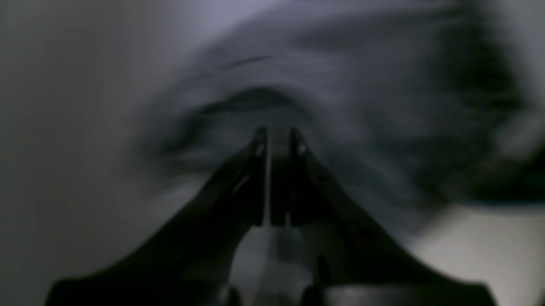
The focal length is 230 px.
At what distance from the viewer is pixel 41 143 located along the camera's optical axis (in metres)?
0.163

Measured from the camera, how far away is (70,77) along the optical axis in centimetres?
16.3

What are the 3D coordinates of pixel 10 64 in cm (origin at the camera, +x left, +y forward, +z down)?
(19.6, 16.5, -6.7)

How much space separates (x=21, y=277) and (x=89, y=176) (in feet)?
0.264

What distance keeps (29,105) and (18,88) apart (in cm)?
1.6

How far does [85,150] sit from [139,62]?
0.073 m

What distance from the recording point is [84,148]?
16.2 centimetres

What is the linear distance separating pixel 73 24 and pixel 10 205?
0.136m

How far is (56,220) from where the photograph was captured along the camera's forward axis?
0.515 feet

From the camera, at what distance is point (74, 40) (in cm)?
16.4

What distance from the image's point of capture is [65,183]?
0.525ft

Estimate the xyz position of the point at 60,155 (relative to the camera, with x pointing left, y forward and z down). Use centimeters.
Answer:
(15.4, 16.2, 0.0)

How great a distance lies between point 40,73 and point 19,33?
0.123 ft

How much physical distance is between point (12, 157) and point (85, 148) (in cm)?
5.4

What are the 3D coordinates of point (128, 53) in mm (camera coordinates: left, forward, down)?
(107, 165, -74)

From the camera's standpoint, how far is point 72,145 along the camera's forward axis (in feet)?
0.531

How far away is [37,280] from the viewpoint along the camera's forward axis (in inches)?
5.98

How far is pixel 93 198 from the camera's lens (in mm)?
159
